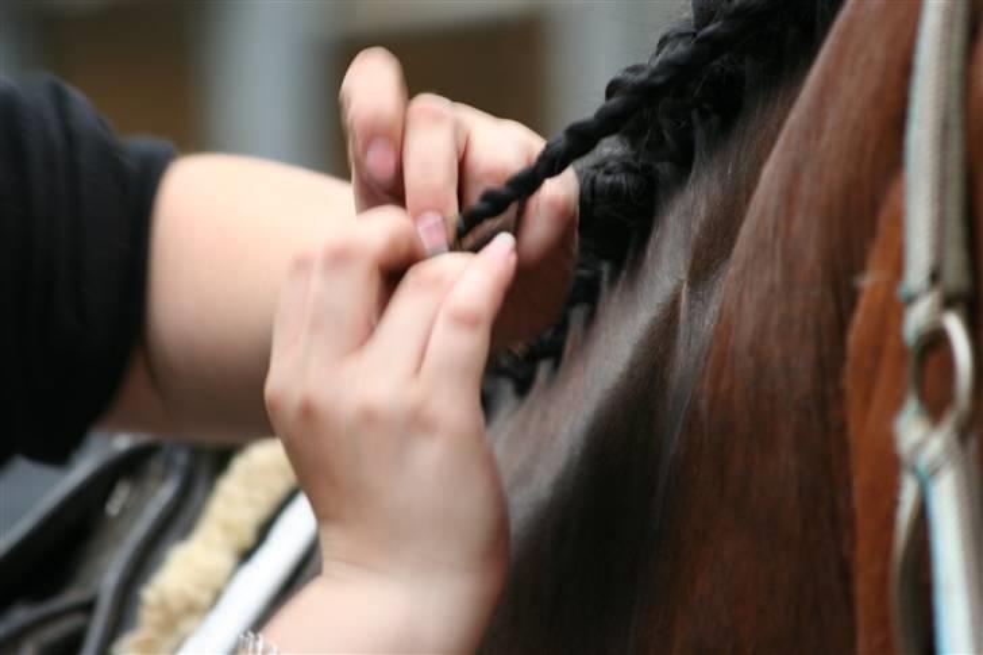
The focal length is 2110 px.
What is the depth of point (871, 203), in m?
0.739
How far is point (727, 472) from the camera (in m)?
0.808
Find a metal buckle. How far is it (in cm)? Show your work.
Pixel: (914, 413)
Edges: (924, 476), (947, 309)
Size in pixels = √((947 - 924)² + (476 - 309)²) = 169 px
Actual size ≈ 5.5 cm
Distance = focal length · actual size / size in pixels = 2110 · 5.5 / 169 = 68.7 cm
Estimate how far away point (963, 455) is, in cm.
68.8
